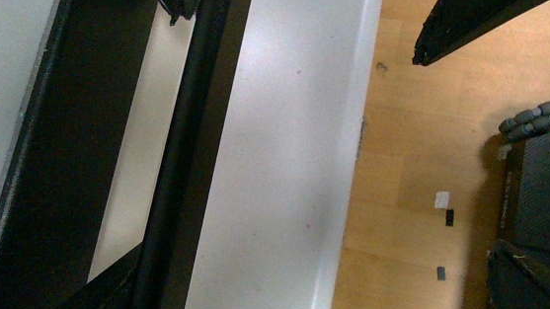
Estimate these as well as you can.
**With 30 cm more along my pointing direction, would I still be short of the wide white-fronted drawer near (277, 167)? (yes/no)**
No.

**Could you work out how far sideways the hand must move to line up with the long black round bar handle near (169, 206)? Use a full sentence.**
The side offset from the fingertips to the long black round bar handle near (169, 206) works out to 3.2 cm left.

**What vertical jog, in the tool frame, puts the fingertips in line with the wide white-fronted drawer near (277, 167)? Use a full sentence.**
The TCP, moving up or down in the gripper's frame to center on the wide white-fronted drawer near (277, 167), needs to go 6.3 cm down.

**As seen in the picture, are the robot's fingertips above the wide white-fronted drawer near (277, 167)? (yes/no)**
No.

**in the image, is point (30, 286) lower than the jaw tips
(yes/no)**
Yes.

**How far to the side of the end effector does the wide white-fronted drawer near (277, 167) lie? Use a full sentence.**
The lateral shift required before the jaws line up with the wide white-fronted drawer near (277, 167) is 1.5 cm left.

